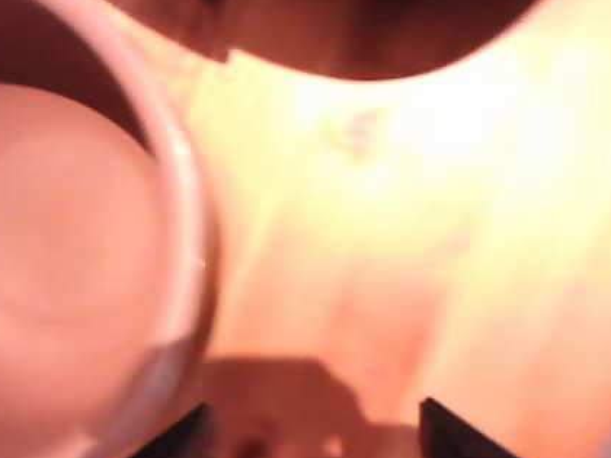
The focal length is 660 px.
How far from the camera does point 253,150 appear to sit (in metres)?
0.303

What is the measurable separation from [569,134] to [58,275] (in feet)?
0.767

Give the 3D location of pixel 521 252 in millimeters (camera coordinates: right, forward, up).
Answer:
(95, 293, -10)

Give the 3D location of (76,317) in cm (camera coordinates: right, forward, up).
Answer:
(-10.3, 29.1, -4.0)

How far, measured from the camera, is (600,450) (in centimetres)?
28.9

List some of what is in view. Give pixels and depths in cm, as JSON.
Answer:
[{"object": "pot", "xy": [8, 242], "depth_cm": 29.5}]

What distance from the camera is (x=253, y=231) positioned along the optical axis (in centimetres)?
30.3

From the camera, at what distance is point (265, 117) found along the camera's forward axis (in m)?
0.303

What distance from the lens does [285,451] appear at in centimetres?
30.0

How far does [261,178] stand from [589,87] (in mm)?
148

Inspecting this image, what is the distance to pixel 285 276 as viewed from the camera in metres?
0.301

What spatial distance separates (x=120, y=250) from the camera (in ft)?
0.957

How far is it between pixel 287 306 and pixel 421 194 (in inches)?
3.11

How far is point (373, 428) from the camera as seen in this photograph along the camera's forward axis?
0.296 meters

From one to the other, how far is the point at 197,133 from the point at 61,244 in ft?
0.261
